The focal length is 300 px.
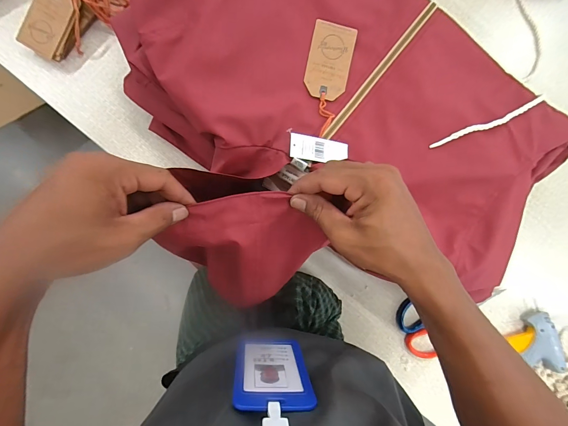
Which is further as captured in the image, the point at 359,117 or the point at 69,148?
the point at 69,148

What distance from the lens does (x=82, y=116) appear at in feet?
1.54

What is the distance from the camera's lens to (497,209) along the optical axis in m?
0.40

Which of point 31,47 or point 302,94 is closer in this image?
point 302,94

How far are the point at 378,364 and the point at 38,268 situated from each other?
33.6 centimetres

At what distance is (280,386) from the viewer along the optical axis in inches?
10.52

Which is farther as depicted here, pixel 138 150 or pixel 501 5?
pixel 501 5

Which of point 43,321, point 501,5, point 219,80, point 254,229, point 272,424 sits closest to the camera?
point 272,424

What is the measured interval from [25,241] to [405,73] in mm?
445

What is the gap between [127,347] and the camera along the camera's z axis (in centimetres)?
115.1

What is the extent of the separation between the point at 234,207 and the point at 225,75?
0.653ft

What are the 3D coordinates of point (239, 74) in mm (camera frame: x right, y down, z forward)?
(-56, -174, 378)

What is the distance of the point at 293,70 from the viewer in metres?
0.40

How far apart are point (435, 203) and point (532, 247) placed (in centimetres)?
29.0

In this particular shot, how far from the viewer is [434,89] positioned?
40.9cm

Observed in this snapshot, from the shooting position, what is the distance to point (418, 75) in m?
0.41

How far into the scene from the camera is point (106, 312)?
3.764 ft

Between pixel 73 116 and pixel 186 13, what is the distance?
0.25 metres

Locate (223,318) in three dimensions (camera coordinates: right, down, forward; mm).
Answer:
(-97, 169, 484)

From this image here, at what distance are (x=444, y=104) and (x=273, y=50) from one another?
241 mm

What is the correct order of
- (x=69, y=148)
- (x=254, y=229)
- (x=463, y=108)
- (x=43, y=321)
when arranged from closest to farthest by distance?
(x=254, y=229)
(x=463, y=108)
(x=43, y=321)
(x=69, y=148)

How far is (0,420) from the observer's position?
0.642ft

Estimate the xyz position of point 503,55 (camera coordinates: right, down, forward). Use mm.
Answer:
(402, -289, 553)
